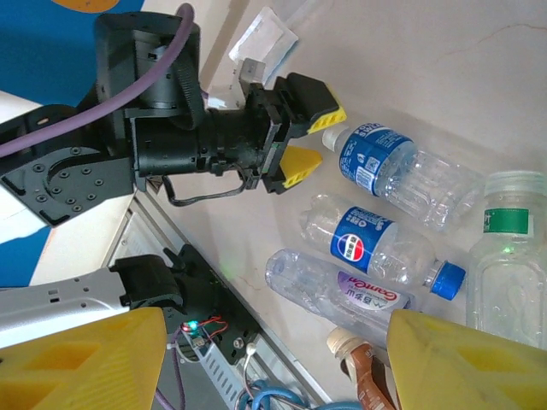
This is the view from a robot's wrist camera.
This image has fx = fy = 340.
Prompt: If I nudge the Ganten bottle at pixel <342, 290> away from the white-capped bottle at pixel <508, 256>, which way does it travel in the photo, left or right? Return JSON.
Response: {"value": "left"}

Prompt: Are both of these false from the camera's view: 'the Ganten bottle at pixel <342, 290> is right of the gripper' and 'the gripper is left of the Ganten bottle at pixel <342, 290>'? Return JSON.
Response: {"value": "no"}

